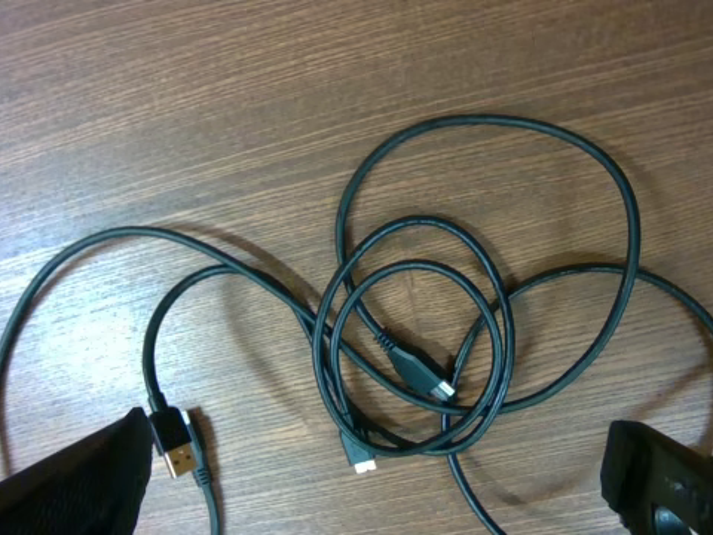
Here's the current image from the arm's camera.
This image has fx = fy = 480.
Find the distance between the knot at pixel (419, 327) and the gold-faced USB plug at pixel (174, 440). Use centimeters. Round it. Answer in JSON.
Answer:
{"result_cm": 15}
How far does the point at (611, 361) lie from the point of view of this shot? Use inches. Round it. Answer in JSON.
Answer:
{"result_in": 10}
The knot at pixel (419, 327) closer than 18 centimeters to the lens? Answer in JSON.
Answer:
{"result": false}
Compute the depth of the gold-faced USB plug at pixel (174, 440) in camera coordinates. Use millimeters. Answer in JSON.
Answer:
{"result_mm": 279}
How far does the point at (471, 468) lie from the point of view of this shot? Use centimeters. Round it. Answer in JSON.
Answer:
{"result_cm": 27}
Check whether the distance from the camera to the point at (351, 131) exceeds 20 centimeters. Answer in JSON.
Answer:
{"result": true}
